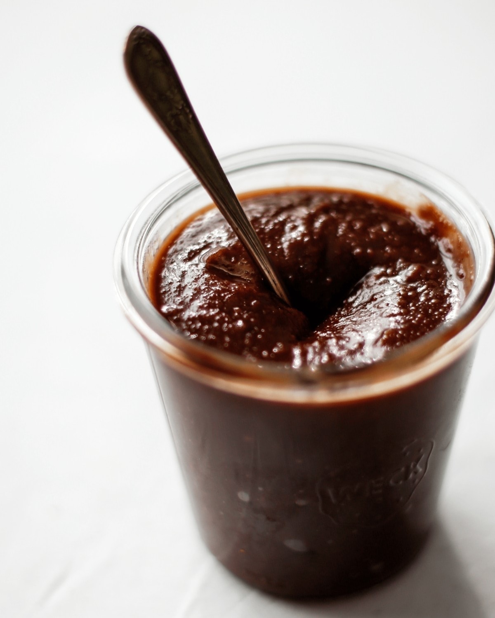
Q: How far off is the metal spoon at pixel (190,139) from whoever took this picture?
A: Estimated at 263 mm.
